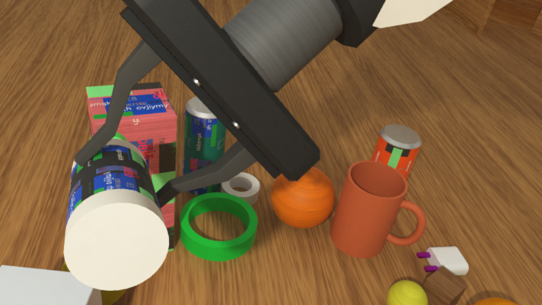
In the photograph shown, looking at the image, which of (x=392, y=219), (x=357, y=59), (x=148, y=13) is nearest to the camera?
(x=148, y=13)

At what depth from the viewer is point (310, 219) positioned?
557 mm

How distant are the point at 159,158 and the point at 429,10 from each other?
11.63 inches

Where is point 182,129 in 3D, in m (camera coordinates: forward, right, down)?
(0.741, -0.146, -0.037)

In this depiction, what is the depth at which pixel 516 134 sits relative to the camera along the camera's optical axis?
2.947ft

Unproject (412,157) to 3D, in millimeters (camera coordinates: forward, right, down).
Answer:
(560, 176, 6)

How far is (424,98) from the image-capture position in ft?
3.183

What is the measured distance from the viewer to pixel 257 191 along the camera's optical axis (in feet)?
2.012

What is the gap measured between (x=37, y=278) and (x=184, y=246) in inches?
7.50

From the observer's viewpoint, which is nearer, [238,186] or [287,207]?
[287,207]

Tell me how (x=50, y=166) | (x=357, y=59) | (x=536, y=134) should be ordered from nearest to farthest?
(x=50, y=166) → (x=536, y=134) → (x=357, y=59)

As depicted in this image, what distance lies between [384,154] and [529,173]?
38.4 cm

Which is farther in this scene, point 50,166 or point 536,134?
point 536,134

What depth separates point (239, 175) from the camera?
25.00 inches

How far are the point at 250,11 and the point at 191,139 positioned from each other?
1.088ft

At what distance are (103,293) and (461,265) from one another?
0.418 m

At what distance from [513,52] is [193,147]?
3.679 feet

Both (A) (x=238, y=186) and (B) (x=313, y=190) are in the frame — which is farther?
(A) (x=238, y=186)

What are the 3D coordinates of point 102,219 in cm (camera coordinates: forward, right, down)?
(19.6, -7.4, 3.0)

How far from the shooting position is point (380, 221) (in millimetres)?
531

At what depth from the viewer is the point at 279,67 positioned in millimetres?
247

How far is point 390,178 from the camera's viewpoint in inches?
22.30

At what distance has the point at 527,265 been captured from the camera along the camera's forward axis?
600mm
